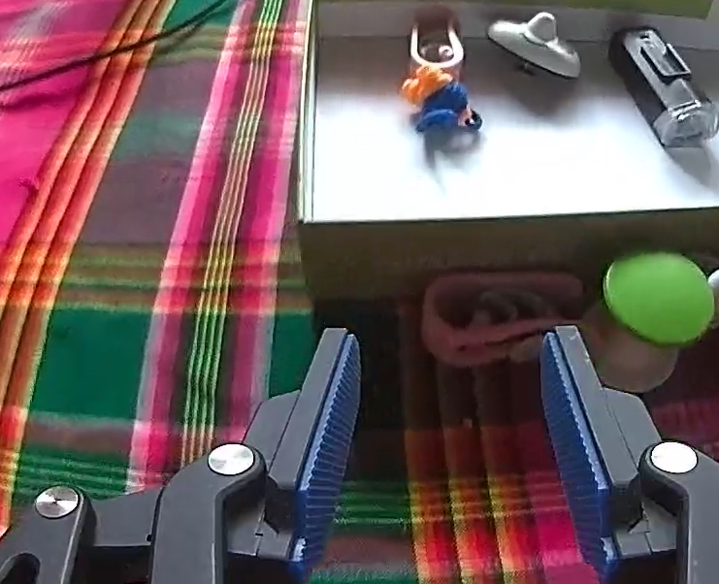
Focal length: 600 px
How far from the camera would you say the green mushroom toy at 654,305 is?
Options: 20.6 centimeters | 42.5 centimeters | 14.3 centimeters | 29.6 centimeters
14.3 centimeters
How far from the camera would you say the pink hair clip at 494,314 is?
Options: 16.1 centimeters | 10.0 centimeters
16.1 centimeters
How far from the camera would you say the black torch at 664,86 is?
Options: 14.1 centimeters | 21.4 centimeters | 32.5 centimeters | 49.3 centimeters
21.4 centimeters
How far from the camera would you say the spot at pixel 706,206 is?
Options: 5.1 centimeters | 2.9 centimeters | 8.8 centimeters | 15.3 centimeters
15.3 centimeters
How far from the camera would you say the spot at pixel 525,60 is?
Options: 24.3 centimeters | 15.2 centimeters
24.3 centimeters
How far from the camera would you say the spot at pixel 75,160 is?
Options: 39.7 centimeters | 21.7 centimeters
21.7 centimeters
